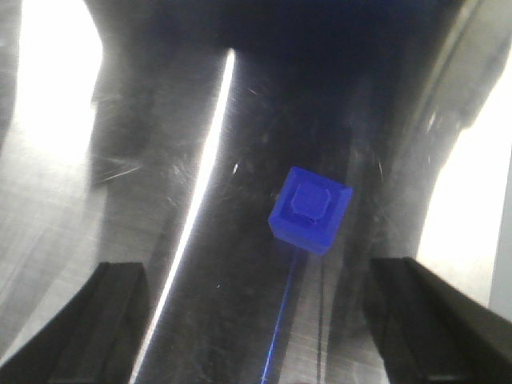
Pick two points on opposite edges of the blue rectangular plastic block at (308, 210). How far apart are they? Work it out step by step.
Real size: about 4.4 cm
Endpoints: (278, 198), (339, 223)
Apparent size = sqrt((339 - 278)^2 + (223 - 198)^2) = 66 px
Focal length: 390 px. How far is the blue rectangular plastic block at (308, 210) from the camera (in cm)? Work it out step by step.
Depth = focal length * real size / apparent size = 390 * 4.4 / 66 = 26.0 cm
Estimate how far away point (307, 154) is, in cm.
34.3
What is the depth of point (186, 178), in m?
0.346
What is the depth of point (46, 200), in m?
0.350
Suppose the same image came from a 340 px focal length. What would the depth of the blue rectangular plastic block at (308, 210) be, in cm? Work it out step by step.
Depth = focal length * real size / apparent size = 340 * 4.4 / 66 = 22.7 cm
